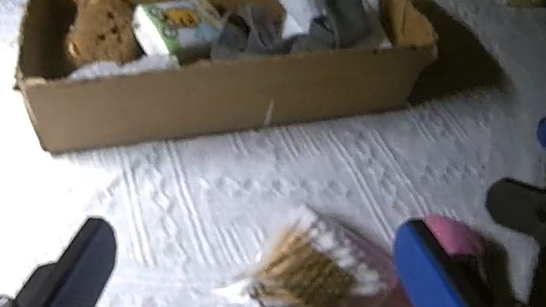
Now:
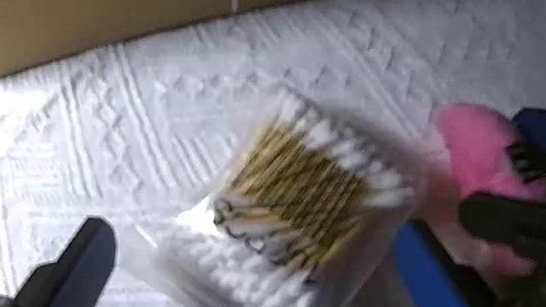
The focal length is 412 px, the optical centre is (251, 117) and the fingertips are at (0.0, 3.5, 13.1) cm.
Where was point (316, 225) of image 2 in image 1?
[319, 303]
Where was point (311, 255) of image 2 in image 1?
out of view
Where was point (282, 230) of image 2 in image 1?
[296, 305]
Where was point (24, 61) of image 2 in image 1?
[89, 143]
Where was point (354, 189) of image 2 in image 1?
[347, 281]
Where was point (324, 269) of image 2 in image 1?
out of view
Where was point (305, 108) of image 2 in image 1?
[317, 221]
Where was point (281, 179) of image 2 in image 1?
[298, 270]
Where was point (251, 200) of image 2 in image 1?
[277, 283]
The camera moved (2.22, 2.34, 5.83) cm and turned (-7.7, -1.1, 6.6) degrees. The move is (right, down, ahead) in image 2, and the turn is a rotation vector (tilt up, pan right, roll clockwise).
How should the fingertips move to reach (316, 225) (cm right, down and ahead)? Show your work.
Match in image 1: (319, 303)
Lens distortion: too large to triangulate
Depth by eye ≈ 11.7 cm
Right of the camera = (x - centre x) × depth / focal length = (316 - 251) × 11.7 / 412 = 1.8 cm
Down from the camera = (y - centre y) × depth / focal length = (225 - 117) × 11.7 / 412 = 3.1 cm
Offset = (right, down, depth) - fingertips = (1.8, 3.1, 11.7) - (0.0, 3.5, 13.1) = (1.8, -0.4, -1.4) cm
Between the fingers? yes
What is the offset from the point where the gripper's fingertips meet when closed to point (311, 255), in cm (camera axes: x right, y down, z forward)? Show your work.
Match in image 1: out of view, so can't triangulate
Depth by eye ≈ 11.3 cm
Right of the camera ≈ 1.7 cm
Down from the camera ≈ 4.0 cm
Offset = (right, down, depth) - fingertips = (1.7, 4.0, 11.3) - (0.0, 3.5, 13.1) = (1.7, 0.5, -1.8) cm
Between the fingers? yes
